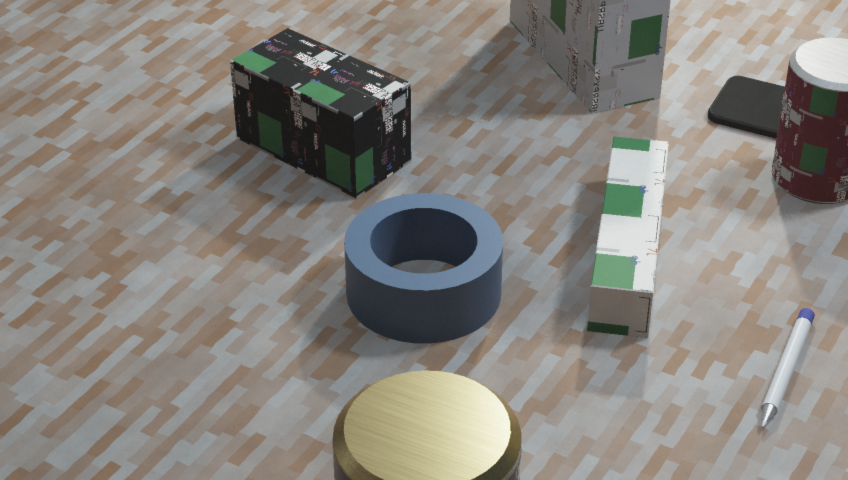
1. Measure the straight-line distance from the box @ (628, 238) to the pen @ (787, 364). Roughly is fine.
approx. 14cm
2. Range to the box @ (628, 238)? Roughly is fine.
approx. 113cm
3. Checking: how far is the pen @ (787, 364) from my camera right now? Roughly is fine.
approx. 107cm
